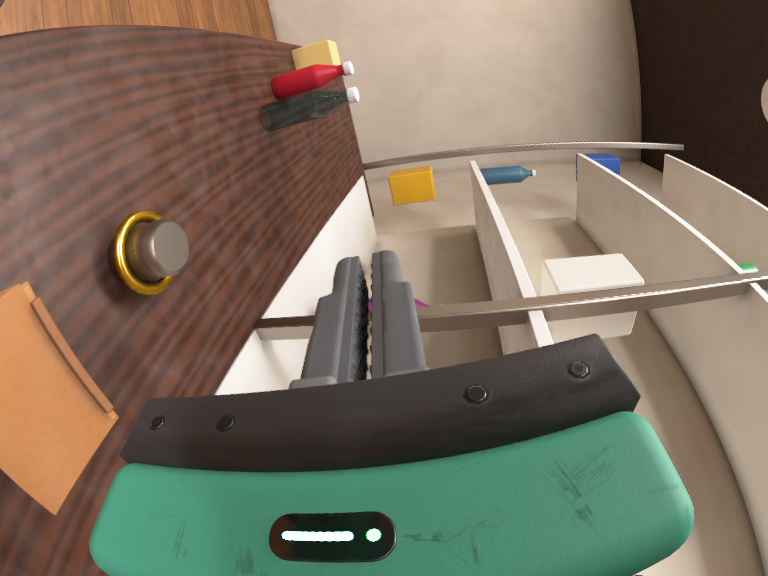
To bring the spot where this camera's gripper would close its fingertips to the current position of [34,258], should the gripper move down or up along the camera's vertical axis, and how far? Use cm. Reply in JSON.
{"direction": "up", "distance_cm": 2.2}

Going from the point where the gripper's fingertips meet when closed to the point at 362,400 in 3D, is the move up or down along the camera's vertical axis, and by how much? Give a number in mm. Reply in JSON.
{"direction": "down", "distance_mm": 28}

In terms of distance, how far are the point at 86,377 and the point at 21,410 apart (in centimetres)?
5.8

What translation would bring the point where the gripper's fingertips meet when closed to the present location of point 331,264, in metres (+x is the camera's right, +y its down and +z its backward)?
(-0.152, -0.064, -0.868)

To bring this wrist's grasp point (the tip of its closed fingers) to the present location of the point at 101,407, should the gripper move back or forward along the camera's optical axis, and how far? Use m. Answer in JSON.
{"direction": "forward", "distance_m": 0.028}

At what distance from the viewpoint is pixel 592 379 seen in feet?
0.175

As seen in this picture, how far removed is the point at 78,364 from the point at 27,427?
6.1cm

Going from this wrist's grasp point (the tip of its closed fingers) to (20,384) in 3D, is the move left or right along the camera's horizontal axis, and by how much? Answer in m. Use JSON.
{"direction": "left", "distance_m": 0.222}

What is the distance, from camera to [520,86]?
2.365 metres

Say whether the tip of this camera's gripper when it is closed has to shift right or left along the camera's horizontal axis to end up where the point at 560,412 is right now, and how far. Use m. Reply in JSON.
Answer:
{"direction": "right", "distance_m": 0.036}

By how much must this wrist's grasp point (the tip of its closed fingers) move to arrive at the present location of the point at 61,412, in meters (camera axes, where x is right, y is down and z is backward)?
(-0.214, 0.091, 0.005)

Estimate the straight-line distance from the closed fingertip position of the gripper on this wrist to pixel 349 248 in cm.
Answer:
106.8

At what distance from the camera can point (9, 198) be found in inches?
6.87

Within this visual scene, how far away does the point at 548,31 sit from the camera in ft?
6.685

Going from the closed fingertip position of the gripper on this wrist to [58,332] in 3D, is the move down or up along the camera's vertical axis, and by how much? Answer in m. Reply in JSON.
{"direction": "down", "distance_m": 0.036}

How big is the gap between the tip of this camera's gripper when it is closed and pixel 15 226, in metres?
0.352

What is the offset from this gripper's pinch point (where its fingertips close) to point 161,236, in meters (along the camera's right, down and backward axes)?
(-0.227, -0.047, -0.150)

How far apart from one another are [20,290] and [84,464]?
128mm

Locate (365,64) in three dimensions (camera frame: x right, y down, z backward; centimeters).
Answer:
(-15.6, -188.3, -245.2)

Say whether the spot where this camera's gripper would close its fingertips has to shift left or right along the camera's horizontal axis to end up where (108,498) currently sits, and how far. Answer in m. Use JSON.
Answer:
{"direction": "left", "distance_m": 0.051}
